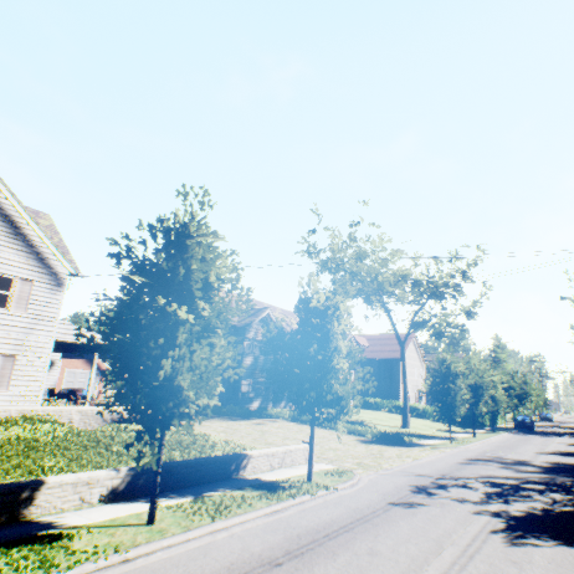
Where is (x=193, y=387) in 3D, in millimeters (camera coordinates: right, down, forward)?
(-1950, 2168, 8737)

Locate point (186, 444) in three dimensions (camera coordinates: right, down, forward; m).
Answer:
(-4.52, 7.35, 18.92)

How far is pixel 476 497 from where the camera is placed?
11968 millimetres

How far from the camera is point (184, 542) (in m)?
8.16

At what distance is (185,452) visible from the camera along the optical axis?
58.4 feet

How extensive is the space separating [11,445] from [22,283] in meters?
7.44

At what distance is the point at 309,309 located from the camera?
14754 millimetres

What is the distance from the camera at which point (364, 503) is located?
11137mm

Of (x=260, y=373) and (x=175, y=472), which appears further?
(x=260, y=373)

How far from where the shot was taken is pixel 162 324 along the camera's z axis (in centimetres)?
935

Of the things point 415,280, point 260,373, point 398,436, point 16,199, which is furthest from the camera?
point 415,280

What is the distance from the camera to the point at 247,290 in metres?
9.99

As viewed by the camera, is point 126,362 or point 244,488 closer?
point 126,362

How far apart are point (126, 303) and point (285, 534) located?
6.15 metres

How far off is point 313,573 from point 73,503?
21.1 feet

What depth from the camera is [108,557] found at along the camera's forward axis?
714 cm

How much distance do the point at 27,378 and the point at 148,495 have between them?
1166cm

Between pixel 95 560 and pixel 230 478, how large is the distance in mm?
7032

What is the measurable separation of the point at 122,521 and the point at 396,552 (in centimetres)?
594

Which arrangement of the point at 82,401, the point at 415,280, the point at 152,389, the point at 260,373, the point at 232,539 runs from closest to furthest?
the point at 232,539 < the point at 152,389 < the point at 82,401 < the point at 260,373 < the point at 415,280

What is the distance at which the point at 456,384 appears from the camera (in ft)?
87.0

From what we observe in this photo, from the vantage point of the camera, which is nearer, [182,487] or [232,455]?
[182,487]

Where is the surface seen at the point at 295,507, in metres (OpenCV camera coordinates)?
(0.27, 6.02, 10.70)
